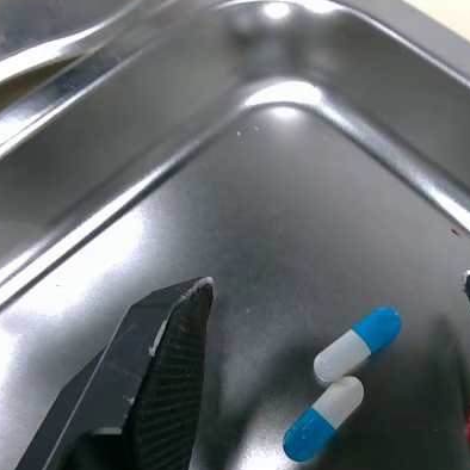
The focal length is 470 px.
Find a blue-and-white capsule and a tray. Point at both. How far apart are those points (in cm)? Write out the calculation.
Blue-and-white capsule: pixel (316, 425), depth ≈ 10.1 cm
Tray: pixel (290, 138), depth ≈ 13.7 cm
Offset in the image plane ≈ 7.2 cm
Depth offset = 13.7 - 10.1 = 3.6 cm
Distance = sqrt(offset in the image plane^2 + depth offset^2) = sqrt(7.2^2 + 3.6^2) = 8.0 cm
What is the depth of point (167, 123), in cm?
13.1
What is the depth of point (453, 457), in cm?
9.9
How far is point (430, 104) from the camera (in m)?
0.121
